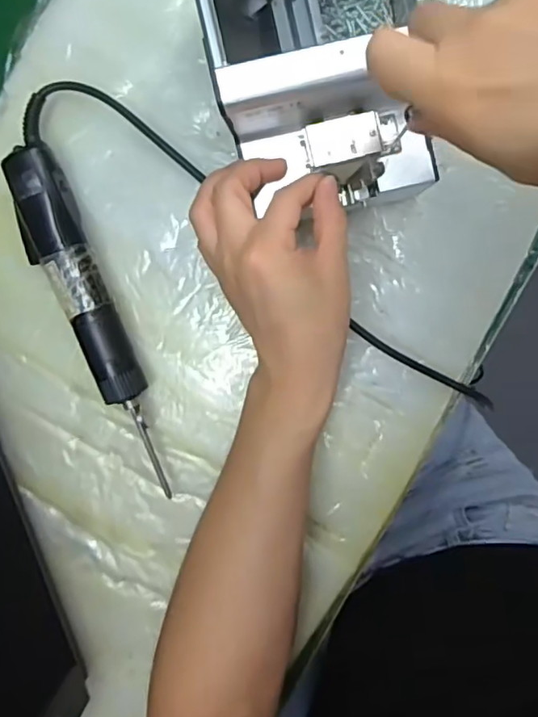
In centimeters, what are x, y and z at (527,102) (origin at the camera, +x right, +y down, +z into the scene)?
(8.9, -8.8, 17.8)

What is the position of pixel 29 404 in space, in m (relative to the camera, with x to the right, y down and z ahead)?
(-0.188, 0.033, 0.475)

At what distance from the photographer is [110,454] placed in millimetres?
481

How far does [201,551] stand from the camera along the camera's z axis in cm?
37.8

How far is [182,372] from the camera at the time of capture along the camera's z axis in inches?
18.00

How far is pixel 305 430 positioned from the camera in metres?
0.344

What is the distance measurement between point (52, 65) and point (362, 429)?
36.8 cm

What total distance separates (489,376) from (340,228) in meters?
1.213

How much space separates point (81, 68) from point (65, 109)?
0.034 metres

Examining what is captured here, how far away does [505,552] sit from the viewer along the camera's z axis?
0.489 metres

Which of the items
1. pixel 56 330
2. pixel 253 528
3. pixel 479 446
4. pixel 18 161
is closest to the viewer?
pixel 253 528

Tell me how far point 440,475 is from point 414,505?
44 millimetres

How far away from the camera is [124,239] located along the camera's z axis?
0.446 metres

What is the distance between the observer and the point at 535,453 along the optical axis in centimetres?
141.1

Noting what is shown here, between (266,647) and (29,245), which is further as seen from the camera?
(29,245)

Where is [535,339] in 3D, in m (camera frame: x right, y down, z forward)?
(0.664, -0.047, 1.351)

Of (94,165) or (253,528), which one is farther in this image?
(94,165)

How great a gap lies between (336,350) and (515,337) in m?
1.185

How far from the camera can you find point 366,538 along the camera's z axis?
468 millimetres

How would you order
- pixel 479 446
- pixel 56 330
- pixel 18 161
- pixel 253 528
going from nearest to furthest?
pixel 253 528, pixel 18 161, pixel 56 330, pixel 479 446

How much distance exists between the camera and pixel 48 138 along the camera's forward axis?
0.432 meters

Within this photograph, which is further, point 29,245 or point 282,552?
point 29,245

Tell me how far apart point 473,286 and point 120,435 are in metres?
0.306
